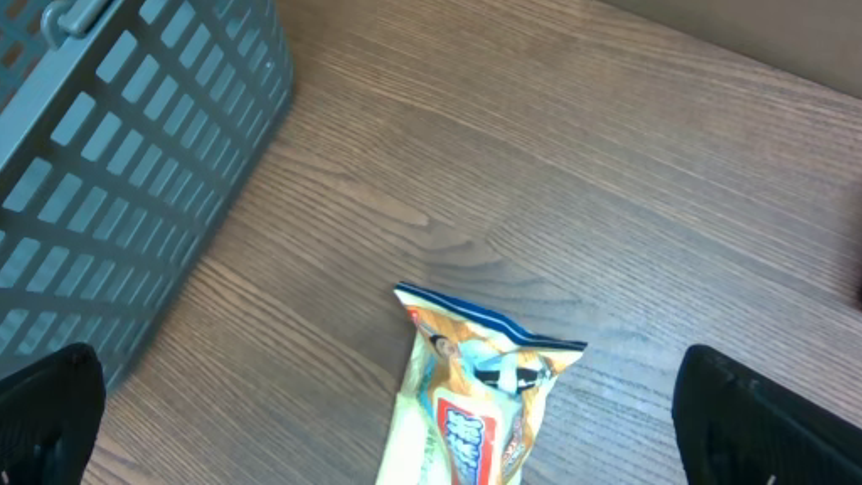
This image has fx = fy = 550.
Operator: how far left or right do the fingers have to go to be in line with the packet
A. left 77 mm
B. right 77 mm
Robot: B. right 77 mm
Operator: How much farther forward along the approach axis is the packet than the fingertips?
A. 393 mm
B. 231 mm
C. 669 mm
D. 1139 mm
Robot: B. 231 mm
